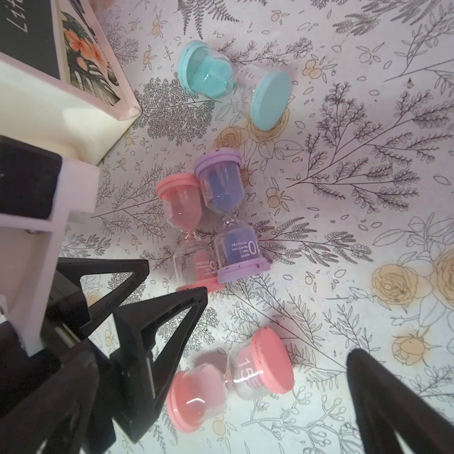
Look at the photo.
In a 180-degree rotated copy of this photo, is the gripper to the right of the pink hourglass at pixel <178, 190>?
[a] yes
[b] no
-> [b] no
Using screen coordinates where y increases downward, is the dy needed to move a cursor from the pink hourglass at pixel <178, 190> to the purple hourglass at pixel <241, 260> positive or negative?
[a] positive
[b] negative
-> [a] positive
